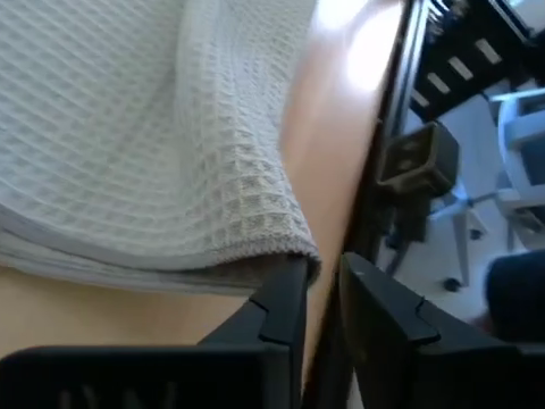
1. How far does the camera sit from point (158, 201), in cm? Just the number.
16.4
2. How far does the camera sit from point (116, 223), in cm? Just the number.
15.4
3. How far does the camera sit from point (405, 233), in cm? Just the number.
23.1
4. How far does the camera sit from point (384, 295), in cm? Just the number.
7.5
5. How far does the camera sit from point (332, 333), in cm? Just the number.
20.7
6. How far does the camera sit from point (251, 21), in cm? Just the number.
24.6
